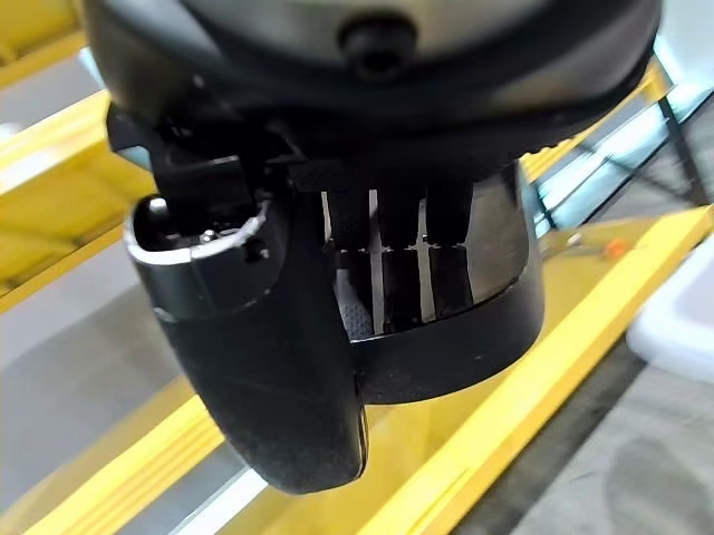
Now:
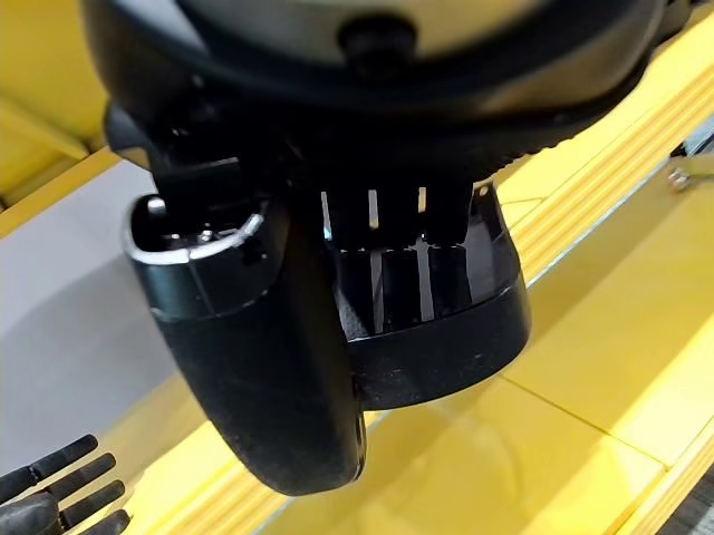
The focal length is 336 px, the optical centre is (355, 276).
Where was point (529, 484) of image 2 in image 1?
[390, 494]
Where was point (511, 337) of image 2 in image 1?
on the gripper
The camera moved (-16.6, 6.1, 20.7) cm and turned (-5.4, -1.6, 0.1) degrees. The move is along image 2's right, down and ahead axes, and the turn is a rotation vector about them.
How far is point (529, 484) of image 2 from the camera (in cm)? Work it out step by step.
Same point in image 1: (390, 494)
Lens distortion: small
Corrected for the turn = (390, 494) rotated by (5.4, 1.6, -0.1) degrees = (398, 452)
Disparity in x = 398 − 529 = -131 px
Pixels from centre = 398 − 355 = 43 px
Depth = (focal length × move right − pixels from centre × move ahead) ÷ disparity = (336 × (-16.6) − 43 × 20.7) ÷ (-131) = (-5577.6 − 890.1) ÷ (-131) = -6467.7 ÷ (-131) = 49.4 cm
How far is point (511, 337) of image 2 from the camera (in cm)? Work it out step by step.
Same point in image 1: it moves with the camera, so can't triangulate
Depth ≈ 9.5 cm
